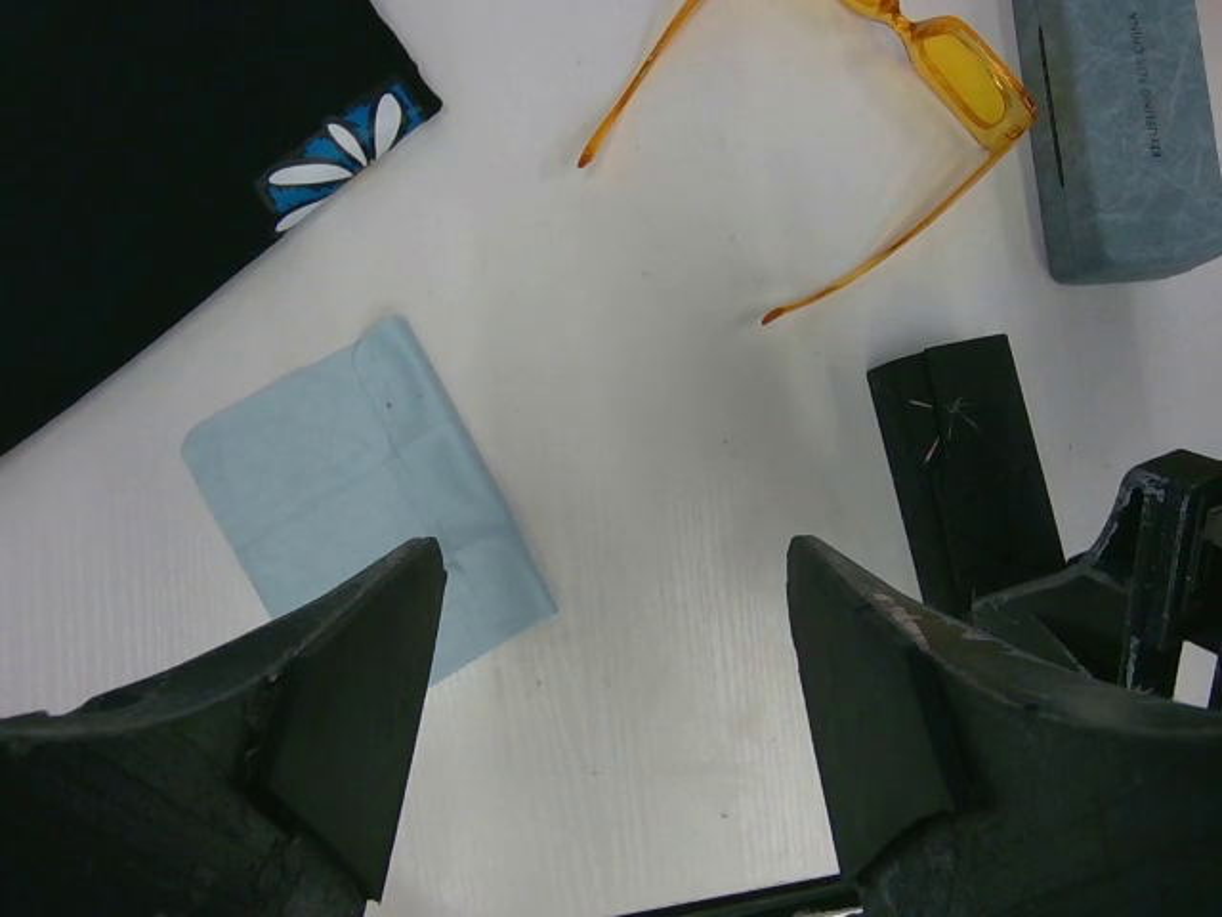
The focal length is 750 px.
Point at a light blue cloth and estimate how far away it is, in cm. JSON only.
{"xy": [350, 459], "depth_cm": 30.3}
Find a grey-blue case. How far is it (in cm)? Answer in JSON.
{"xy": [1114, 71], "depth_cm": 32.5}
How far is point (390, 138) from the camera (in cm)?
30.3
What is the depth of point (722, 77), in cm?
33.6
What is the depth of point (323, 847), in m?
0.089
